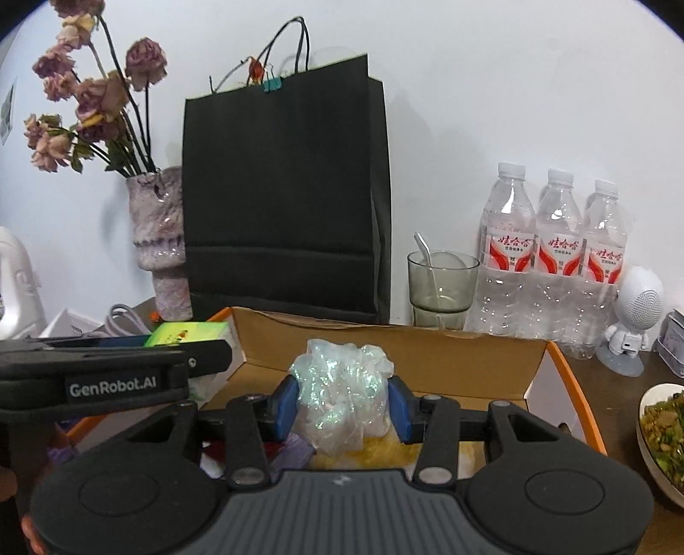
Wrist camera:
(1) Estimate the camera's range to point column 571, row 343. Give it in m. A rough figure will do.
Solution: I'd estimate 0.33 meters.
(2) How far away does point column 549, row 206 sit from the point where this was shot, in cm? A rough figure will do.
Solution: It's roughly 30 centimeters from the lens.
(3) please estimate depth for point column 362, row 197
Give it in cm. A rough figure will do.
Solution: The camera is 28 centimeters from point column 362, row 197.
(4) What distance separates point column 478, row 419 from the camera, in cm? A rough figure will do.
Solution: Roughly 9 centimeters from the viewpoint.
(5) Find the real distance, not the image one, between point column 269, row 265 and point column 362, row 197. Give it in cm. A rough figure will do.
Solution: Roughly 14 centimeters.
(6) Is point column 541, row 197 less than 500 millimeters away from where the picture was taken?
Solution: yep
